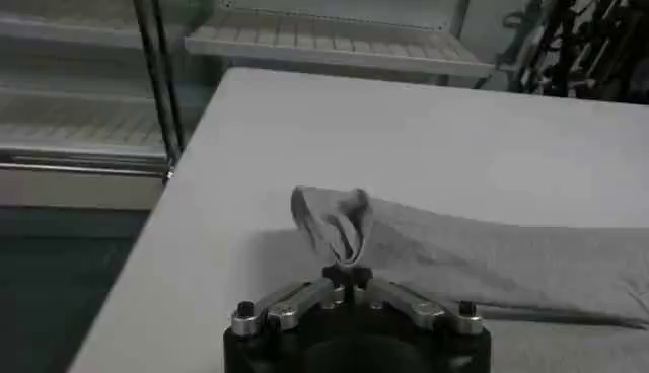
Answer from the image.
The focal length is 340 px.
<question>The surface at <105, 318> vs the surface at <75, 51>: is the first one farther from the camera? Reply YES or NO.</question>
<answer>NO.</answer>
<question>The surface at <427, 65> vs the surface at <502, 18>: is the first one farther from the camera? Reply YES or NO.</question>
<answer>NO.</answer>
<question>The surface at <83, 63> vs the surface at <539, 310>: is the first one farther from the camera? Reply YES or NO.</question>
<answer>YES.</answer>
<question>Can you tell how far the surface at <107, 98> is from the camera?</question>
<answer>131 centimeters.</answer>
<question>Find the distance between the surface at <427, 65> and the surface at <83, 63>.</question>
<answer>Roughly 121 centimeters.</answer>
<question>How far do you reckon the surface at <502, 18> is from the surface at <107, 98>?</question>
<answer>Approximately 155 centimeters.</answer>
